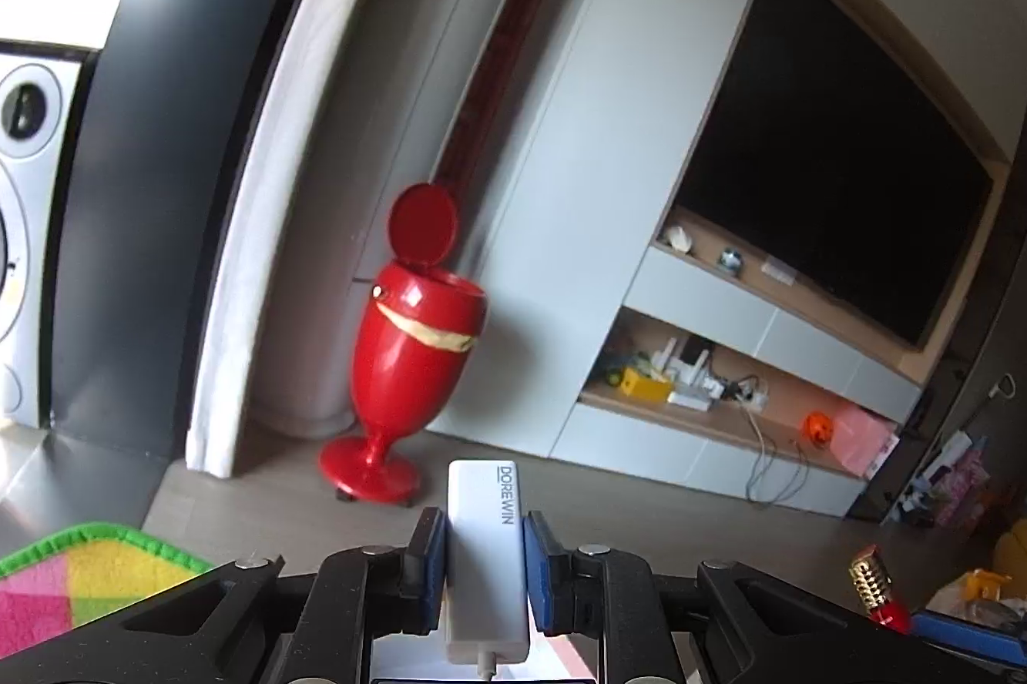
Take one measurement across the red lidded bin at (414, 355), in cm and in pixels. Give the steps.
Actual size ≈ 72.6 cm
Opposite edges: (371, 501), (455, 203)
Apparent size = √((455 - 371)² + (501 - 203)²) = 310 px
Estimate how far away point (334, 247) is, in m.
1.257
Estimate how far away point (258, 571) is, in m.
0.088
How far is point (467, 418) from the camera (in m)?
1.751
